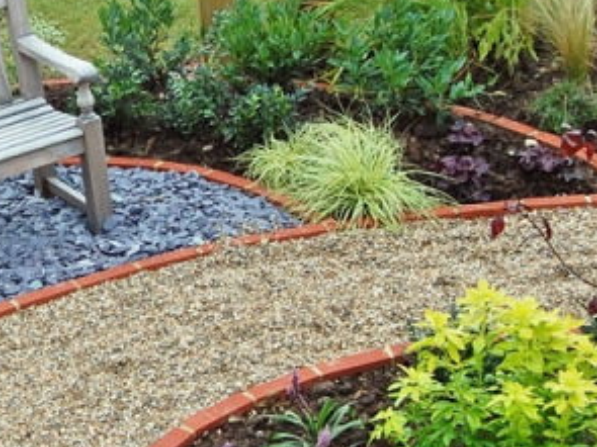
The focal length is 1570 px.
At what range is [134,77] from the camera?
22.5 feet

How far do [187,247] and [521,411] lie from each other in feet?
7.75

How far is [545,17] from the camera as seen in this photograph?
23.6ft

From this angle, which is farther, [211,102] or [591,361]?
[211,102]

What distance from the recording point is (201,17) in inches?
299

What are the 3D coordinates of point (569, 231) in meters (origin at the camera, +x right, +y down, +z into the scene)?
(1.03, 0.03, 6.05)

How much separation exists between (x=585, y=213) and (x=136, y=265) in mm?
1755

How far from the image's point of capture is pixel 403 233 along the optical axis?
606cm

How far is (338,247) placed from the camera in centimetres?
598

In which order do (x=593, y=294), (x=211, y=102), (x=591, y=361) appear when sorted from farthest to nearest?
(x=211, y=102), (x=593, y=294), (x=591, y=361)

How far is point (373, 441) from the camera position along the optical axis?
4665mm

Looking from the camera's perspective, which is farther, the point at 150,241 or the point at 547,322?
the point at 150,241

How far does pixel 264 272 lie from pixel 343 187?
585 mm

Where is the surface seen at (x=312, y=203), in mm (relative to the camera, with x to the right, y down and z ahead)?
(55, -79, 6199)

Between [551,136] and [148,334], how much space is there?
84.0 inches

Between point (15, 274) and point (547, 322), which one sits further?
point (15, 274)

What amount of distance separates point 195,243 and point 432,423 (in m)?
2.14

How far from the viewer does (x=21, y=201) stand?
6500 mm

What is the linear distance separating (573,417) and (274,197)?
2.55 metres

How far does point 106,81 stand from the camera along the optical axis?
6957 mm

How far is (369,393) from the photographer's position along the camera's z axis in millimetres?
4920

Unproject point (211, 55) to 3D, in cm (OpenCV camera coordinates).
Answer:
(-39, -75, 705)

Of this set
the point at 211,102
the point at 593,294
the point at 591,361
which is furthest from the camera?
the point at 211,102
